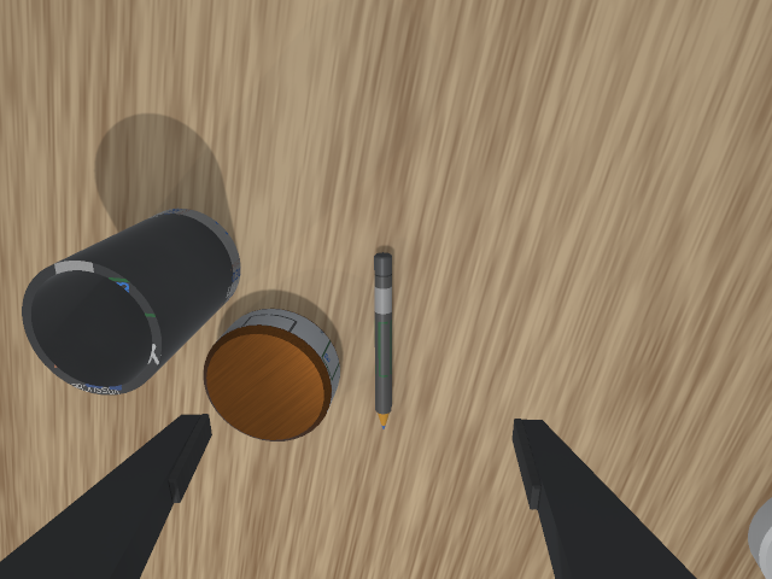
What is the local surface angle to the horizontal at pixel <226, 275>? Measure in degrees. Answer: 90
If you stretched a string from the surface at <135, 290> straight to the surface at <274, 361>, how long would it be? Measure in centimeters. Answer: 11.1
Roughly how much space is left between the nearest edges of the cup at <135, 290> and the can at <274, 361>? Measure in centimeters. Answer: 1.3
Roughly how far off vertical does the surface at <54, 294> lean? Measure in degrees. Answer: 0
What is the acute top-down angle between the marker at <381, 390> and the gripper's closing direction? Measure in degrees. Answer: 90
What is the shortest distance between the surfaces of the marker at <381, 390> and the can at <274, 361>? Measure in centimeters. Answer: 2.4
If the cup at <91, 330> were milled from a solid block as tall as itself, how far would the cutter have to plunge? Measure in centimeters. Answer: 10.1
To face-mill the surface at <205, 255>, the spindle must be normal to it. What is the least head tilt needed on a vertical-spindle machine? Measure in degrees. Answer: 90
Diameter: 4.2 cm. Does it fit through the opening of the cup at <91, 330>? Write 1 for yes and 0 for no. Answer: 1
